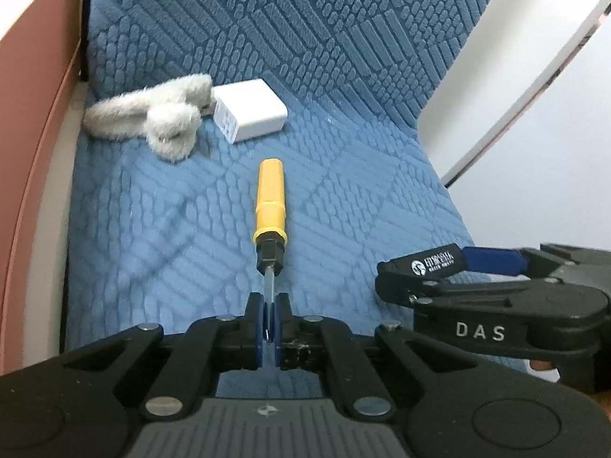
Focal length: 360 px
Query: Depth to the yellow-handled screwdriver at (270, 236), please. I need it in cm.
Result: Approximately 19.2 cm.
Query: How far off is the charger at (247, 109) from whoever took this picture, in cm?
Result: Estimated at 28.9 cm.
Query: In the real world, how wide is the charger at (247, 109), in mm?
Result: Somewhere near 62 mm.
